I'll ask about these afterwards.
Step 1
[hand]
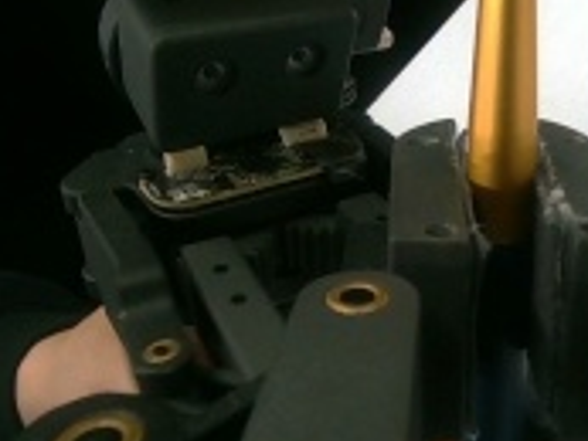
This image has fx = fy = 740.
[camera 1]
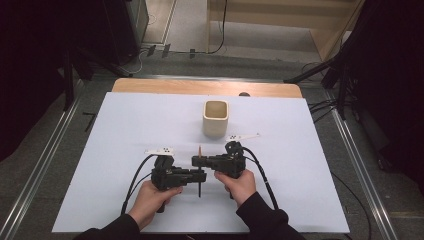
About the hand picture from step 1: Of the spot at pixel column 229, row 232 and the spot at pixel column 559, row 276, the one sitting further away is the spot at pixel column 229, row 232.
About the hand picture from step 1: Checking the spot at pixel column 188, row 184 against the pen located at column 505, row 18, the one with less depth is the pen located at column 505, row 18.
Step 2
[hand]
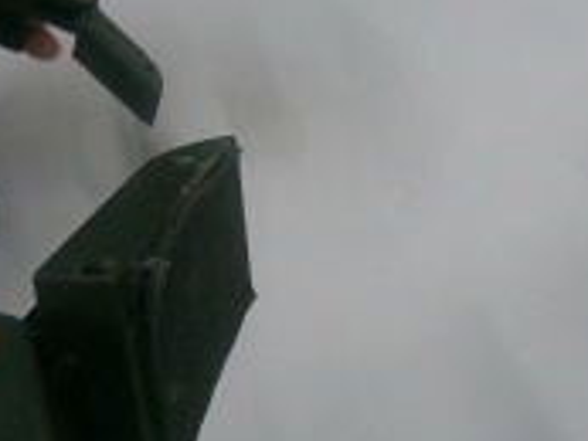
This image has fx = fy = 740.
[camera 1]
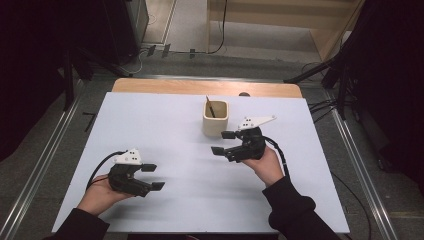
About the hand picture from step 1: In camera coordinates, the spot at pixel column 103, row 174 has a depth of 18 centimeters.
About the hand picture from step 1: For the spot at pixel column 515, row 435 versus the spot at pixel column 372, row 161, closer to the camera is the spot at pixel column 515, row 435.
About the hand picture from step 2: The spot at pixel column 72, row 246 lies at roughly 8 centimeters from the camera.
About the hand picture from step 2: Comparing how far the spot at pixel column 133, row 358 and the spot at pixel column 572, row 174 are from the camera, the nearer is the spot at pixel column 133, row 358.
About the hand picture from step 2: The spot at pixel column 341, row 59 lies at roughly 33 centimeters from the camera.
